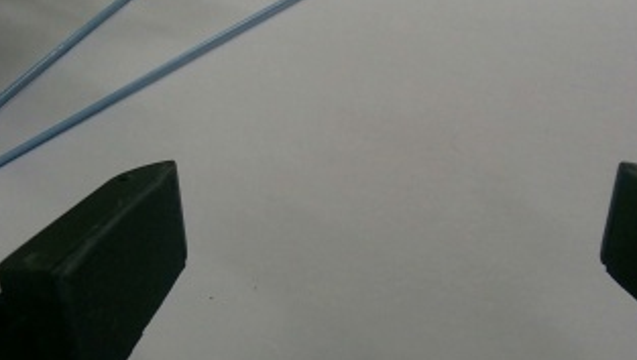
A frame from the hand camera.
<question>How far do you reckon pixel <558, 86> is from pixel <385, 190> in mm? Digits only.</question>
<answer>120</answer>
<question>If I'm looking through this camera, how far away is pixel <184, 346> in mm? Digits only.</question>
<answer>193</answer>
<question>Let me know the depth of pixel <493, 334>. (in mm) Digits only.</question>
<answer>176</answer>
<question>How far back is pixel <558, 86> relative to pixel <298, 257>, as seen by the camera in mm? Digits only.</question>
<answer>34</answer>
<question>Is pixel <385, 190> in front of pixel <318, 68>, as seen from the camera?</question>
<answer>Yes.</answer>
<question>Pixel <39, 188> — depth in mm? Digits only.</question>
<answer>250</answer>
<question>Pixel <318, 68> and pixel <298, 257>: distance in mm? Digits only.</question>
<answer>125</answer>
